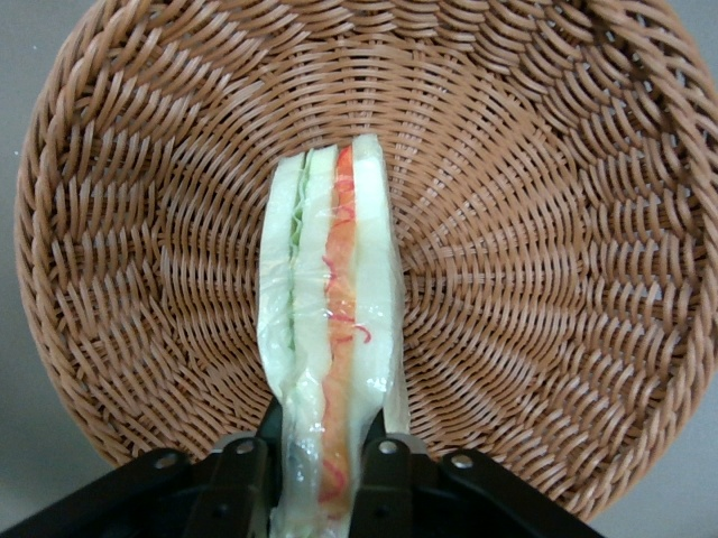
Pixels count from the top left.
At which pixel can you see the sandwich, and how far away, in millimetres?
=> (333, 337), 140 mm
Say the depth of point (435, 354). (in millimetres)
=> Point (435, 354) sits about 227 mm away.
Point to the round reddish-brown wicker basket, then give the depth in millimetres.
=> (539, 224), 203 mm
